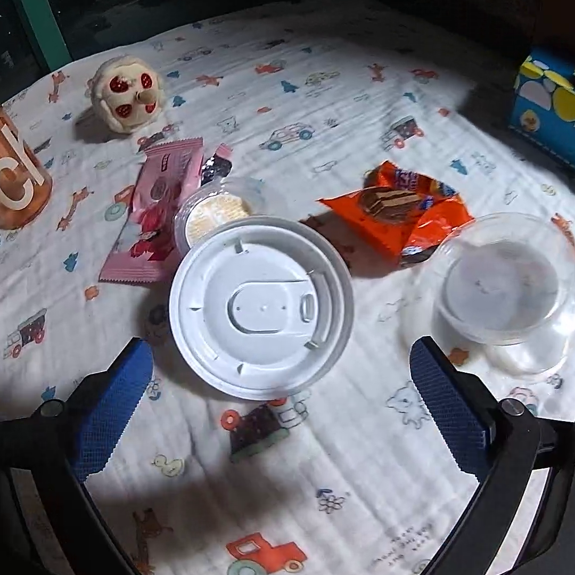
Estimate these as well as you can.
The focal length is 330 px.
**Question:** Suppose something hits the plush toy on the side next to the white lid. Does the plush toy move left or right in the image? Answer in JSON.
**Answer:** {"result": "left"}

**Question:** Does moving the orange wrapper at (402, 209) rightward, as the camera sees it, eat into the gap between it and the plush toy? Answer in JSON.
**Answer:** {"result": "no"}

**Question:** If a robot mixed up left and right and fetched what it thought was the right one of the pink wrapper at (154, 218) and the white lid in this image, which would it bring, the pink wrapper at (154, 218) or the white lid? Answer in JSON.
**Answer:** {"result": "the pink wrapper"}

**Question:** For someone facing the lens head-on, which arm, left or right, would have to reach across their body to touch the pink wrapper at (154, 218)? Answer in JSON.
**Answer:** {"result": "left"}

**Question:** Printing this photo line by line beginning at the top, would the orange wrapper at (402, 209) start printing later than the white lid? Answer in JSON.
**Answer:** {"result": "no"}

**Question:** Hit the orange wrapper at (402, 209) from its right side, as seen in the image: would it move toward the picture's middle? Answer in JSON.
**Answer:** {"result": "yes"}

